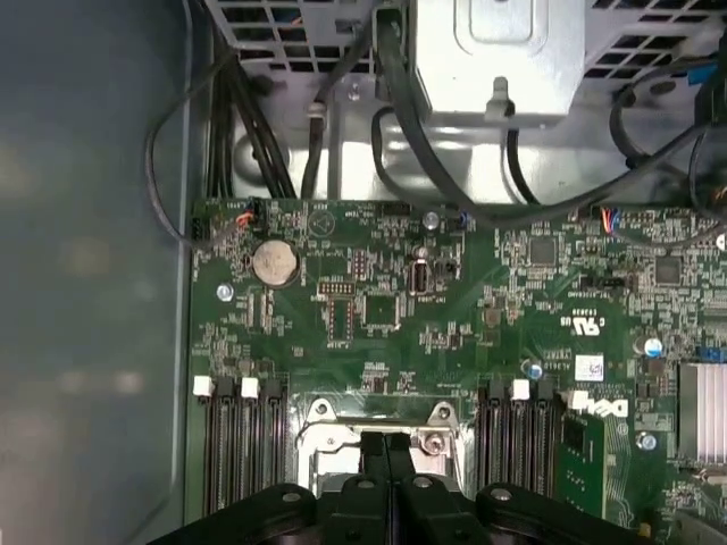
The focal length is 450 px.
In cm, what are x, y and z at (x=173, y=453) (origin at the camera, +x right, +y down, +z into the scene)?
(-8.4, 7.9, 20.0)

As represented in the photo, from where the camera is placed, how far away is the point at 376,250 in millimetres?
208

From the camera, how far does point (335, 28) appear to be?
179 mm

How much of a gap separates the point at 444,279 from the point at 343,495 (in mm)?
121

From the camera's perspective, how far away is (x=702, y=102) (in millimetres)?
162

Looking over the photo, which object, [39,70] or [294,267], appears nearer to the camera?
[39,70]

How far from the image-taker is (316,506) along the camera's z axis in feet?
0.35

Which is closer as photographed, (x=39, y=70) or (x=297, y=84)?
(x=39, y=70)

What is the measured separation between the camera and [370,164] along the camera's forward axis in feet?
0.73

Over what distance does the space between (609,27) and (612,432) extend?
172 mm

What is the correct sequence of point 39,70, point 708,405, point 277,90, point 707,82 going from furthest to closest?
point 277,90 → point 708,405 → point 707,82 → point 39,70

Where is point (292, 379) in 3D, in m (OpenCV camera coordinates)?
(-0.031, 0.047, 0.207)

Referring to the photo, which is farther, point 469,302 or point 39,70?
point 469,302

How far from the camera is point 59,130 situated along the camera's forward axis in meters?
0.12

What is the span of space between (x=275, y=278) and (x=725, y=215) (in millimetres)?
203

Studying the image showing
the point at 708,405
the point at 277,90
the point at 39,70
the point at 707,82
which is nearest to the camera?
the point at 39,70

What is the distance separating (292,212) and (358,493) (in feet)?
0.44

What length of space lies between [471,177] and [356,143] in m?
0.06

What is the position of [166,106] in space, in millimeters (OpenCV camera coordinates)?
(-80, -70, 184)

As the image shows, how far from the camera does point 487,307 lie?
0.676 ft

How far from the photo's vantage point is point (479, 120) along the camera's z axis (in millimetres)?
134

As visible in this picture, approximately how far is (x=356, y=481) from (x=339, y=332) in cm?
9.9

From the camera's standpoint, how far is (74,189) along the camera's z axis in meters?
0.12
